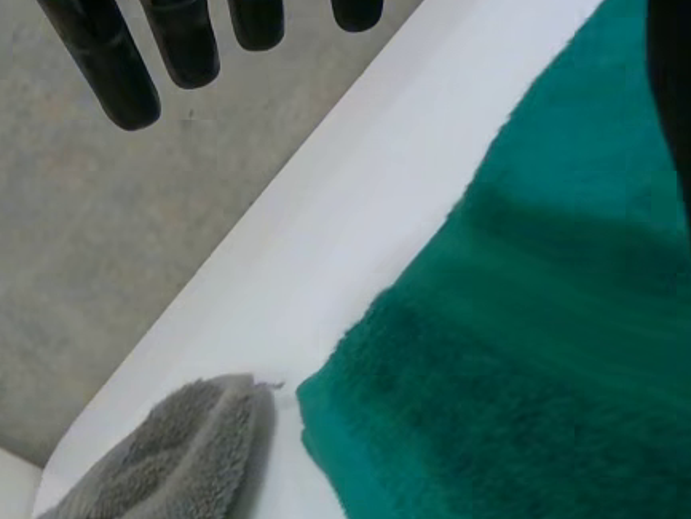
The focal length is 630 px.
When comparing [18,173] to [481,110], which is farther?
[18,173]

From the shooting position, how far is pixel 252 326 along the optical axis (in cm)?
40.4

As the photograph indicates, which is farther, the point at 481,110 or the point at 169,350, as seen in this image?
the point at 169,350

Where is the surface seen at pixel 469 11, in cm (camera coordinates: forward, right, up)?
(47.5, 9.6, 19.1)

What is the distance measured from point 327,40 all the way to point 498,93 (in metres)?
0.333

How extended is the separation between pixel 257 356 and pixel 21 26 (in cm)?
39.3

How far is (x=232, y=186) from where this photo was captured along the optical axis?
2.081 ft

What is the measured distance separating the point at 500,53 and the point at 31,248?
0.462m

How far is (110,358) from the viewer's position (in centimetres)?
64.3

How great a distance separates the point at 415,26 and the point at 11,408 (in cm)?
54.1

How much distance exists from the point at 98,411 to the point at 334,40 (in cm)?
42.5

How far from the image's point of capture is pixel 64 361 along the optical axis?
0.631 meters

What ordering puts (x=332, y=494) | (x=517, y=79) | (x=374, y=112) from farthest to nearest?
(x=374, y=112)
(x=517, y=79)
(x=332, y=494)

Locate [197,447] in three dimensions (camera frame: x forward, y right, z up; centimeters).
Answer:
(25.8, -6.0, -7.7)

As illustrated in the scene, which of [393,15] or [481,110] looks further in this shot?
[393,15]

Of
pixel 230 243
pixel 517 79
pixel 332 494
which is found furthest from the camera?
pixel 230 243

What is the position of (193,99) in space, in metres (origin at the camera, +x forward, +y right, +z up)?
(0.604, -0.145, 0.153)

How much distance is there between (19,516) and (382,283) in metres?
0.445

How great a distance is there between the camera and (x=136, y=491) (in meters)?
0.290

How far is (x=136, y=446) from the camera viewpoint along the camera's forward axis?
0.311 m

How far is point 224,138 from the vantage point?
620 mm

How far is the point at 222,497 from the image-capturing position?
246 mm

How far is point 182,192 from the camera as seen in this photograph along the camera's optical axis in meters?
0.623
